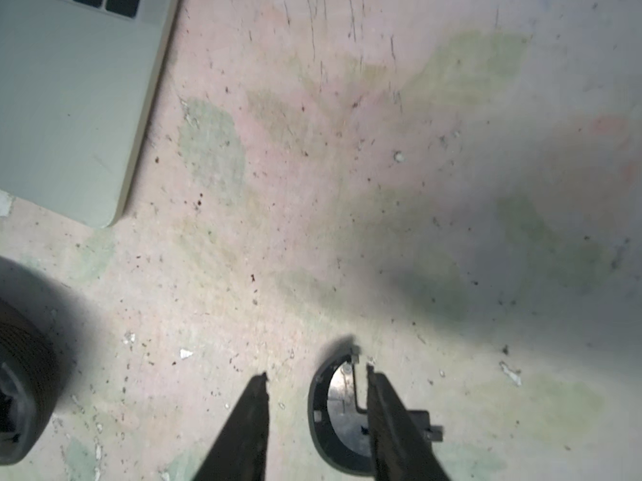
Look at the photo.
Relative to my fingers, the laptop @ [9, 7] is on my left.
The depth of the laptop @ [9, 7] is 16.5 cm.
For the arm to point straight at the laptop @ [9, 7], its up/down shift in the gripper's own frame is 9.7 cm up.
